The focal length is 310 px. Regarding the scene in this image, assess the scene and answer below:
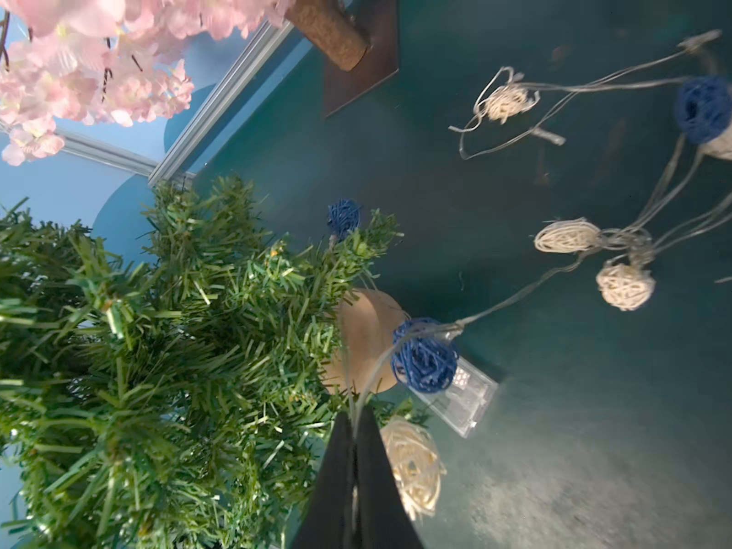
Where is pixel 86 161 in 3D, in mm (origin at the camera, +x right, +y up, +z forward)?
(-715, 269, 727)

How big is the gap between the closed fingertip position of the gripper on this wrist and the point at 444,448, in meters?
0.239

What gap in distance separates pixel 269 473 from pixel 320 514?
5.67 inches

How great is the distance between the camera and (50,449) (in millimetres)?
120

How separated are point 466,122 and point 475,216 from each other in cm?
9.8

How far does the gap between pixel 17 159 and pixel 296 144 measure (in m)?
0.358

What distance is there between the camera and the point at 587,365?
9.54 inches

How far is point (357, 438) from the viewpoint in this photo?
87 mm

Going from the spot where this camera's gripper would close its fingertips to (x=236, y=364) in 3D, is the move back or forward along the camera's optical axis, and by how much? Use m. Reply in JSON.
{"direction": "forward", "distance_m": 0.071}

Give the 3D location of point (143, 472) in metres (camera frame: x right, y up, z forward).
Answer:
(-0.086, -0.071, 0.116)

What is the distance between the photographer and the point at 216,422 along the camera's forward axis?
0.158 m

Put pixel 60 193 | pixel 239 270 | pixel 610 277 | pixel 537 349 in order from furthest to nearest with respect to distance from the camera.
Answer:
pixel 60 193
pixel 537 349
pixel 610 277
pixel 239 270

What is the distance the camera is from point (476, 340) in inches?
11.55

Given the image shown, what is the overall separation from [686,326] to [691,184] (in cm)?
9.0

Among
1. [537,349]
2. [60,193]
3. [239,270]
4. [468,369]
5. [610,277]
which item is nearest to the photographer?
[239,270]

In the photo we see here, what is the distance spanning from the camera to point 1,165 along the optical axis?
605mm

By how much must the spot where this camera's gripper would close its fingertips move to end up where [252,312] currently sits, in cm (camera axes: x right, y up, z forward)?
(-6.3, 2.7, 7.4)

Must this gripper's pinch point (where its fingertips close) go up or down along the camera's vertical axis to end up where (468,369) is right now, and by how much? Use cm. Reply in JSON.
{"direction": "down", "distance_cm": 3.3}

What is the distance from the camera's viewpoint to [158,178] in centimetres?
80.5

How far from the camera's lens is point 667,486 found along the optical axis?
0.212m

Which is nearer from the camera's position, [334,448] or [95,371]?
[334,448]

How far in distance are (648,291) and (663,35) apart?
0.182m

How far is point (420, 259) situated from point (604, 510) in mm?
225

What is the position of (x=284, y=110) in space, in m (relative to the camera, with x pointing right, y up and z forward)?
(-0.155, 0.292, 0.563)

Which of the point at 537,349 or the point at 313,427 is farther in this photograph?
the point at 537,349

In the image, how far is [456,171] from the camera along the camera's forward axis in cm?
32.7

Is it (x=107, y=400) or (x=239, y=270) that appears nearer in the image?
(x=107, y=400)
